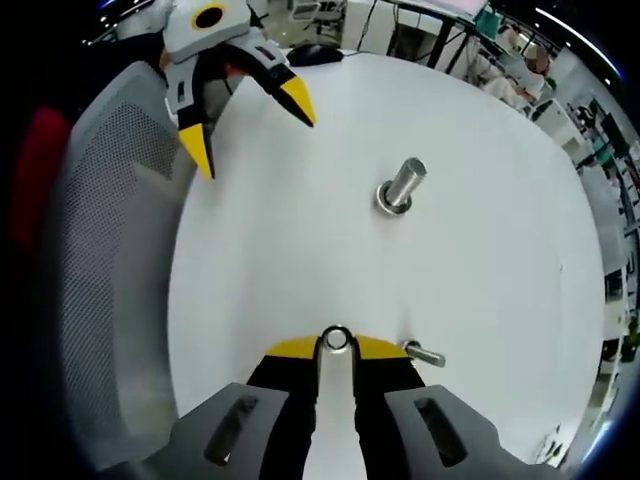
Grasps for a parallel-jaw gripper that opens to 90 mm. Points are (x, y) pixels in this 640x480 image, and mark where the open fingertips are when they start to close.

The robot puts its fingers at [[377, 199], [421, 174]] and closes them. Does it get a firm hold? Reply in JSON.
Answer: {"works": true}

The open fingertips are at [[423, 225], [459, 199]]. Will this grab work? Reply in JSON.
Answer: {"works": false, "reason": "misses"}

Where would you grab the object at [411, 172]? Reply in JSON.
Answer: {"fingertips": [[382, 173], [421, 202]]}

